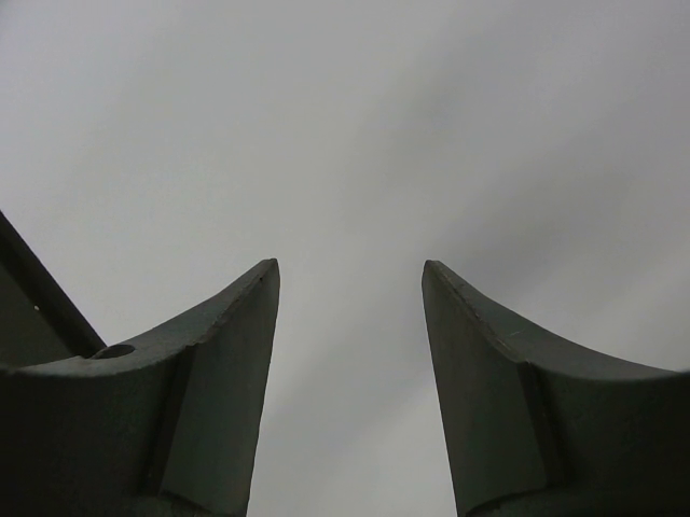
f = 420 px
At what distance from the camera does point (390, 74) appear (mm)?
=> 363 millimeters
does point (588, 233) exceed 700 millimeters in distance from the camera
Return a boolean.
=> false
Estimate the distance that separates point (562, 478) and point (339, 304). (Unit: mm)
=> 303 millimeters
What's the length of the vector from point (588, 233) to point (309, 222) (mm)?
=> 225 millimeters
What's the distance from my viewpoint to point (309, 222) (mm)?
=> 368 millimeters
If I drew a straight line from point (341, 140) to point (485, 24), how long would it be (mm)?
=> 153 millimeters
